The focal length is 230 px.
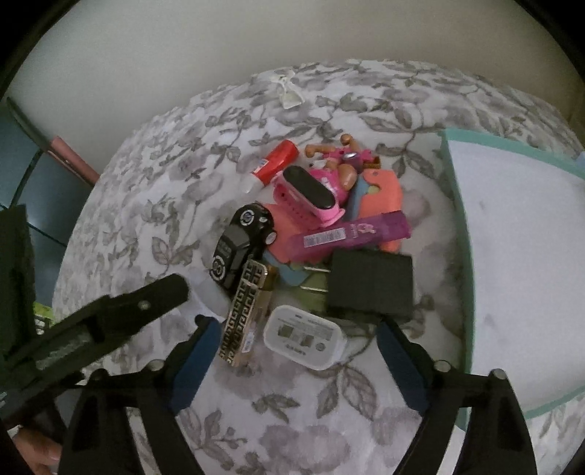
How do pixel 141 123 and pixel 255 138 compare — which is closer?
pixel 255 138

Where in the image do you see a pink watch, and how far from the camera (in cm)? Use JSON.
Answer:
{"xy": [311, 194], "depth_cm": 14.2}

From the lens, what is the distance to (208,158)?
273 mm

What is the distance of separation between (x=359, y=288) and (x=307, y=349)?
44 mm

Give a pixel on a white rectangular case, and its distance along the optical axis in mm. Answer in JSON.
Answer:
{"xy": [305, 338], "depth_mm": 113}

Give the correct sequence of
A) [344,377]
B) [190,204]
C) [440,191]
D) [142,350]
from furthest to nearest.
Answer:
[190,204]
[142,350]
[440,191]
[344,377]

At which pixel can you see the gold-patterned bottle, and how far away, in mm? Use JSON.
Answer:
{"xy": [243, 314], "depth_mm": 148}

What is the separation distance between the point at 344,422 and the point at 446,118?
0.32 m

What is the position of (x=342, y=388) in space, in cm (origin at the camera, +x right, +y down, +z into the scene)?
(3.1, 8.9, 13.2)

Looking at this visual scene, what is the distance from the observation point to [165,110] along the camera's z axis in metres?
0.50

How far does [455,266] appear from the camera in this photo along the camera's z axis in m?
0.14

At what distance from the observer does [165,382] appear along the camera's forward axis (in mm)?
61

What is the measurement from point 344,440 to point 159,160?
1.574 ft

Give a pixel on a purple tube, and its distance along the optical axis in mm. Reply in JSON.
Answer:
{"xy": [351, 234], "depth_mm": 137}

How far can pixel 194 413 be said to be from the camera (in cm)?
15.2

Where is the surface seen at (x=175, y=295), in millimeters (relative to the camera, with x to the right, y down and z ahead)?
(-70, 22, 115)

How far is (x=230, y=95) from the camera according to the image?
0.35m

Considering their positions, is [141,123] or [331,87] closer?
[331,87]

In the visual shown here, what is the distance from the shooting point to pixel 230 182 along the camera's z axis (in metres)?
0.24

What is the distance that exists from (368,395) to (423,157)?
0.683 feet

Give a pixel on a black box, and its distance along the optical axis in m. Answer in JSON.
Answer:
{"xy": [371, 285], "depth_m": 0.121}

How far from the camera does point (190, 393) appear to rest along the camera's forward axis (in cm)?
7.0
